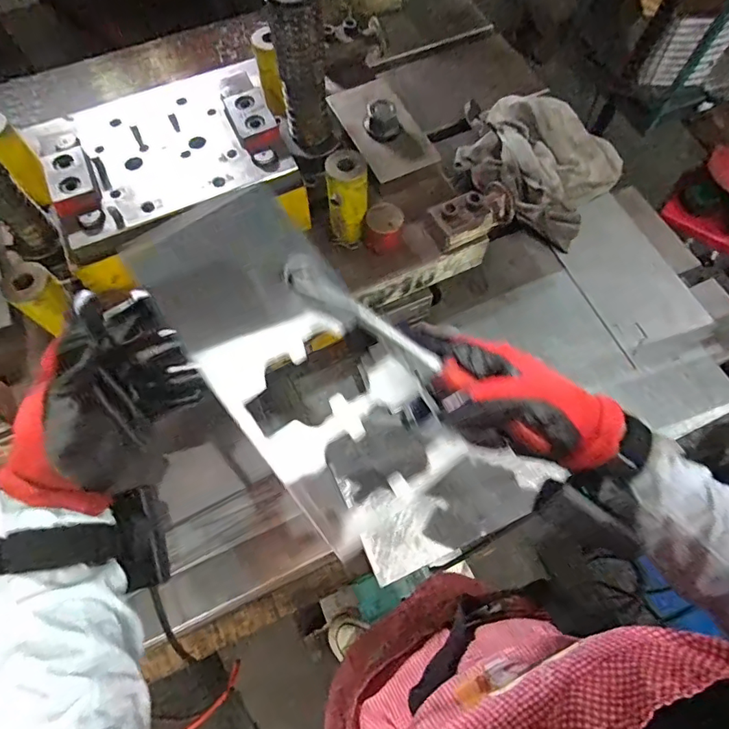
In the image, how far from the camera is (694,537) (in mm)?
337

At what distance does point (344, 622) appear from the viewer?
1.235m

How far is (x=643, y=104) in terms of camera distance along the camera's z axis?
2.237 m

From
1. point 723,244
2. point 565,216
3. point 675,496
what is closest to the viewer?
point 675,496

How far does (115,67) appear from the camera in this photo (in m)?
1.164

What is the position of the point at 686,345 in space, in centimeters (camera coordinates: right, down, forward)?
(41.9, -2.5, 63.8)

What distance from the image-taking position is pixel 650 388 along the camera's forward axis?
620mm

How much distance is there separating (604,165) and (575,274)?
18.1cm

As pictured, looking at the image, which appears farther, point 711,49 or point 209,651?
point 711,49

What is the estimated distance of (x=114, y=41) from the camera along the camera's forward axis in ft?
6.145

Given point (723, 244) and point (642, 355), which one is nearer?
point (642, 355)

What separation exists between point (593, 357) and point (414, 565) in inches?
13.63

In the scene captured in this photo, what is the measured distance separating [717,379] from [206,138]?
66.6 cm

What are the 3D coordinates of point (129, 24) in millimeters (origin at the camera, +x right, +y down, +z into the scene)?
(-880, -1274, 1836)

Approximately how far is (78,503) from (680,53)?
2.426 m

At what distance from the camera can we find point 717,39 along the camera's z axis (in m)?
1.814

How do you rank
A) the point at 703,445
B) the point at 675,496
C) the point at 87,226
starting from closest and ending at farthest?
1. the point at 675,496
2. the point at 87,226
3. the point at 703,445

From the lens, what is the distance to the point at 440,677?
401 mm

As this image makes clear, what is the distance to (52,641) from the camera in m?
0.269

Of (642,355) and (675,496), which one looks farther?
(642,355)

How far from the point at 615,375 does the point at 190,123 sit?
576 millimetres

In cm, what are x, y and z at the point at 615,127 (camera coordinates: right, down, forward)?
(122.8, -116.1, 240.3)

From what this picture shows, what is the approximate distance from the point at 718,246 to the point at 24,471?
1271 millimetres
